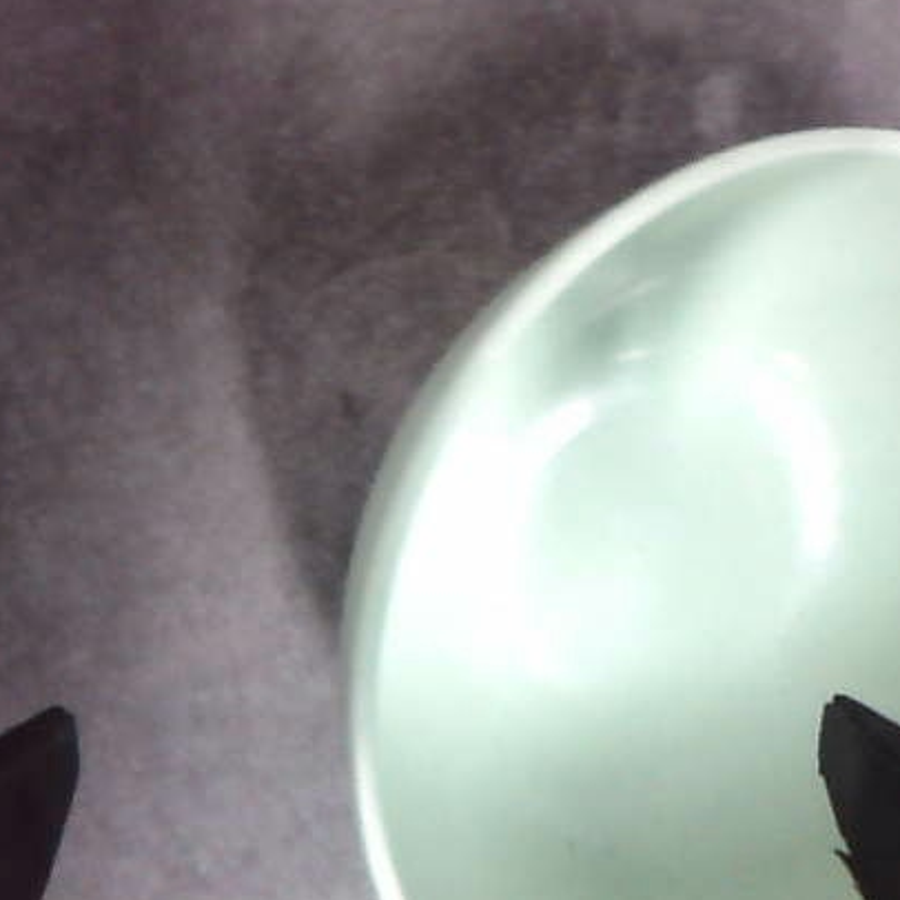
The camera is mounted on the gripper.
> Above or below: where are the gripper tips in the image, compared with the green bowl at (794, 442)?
below
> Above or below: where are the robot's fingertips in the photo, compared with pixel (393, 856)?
above
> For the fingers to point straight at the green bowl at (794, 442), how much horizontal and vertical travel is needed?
2.4 inches right / 0.6 inches up
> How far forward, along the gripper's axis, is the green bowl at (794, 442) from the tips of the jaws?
around 2.8 inches
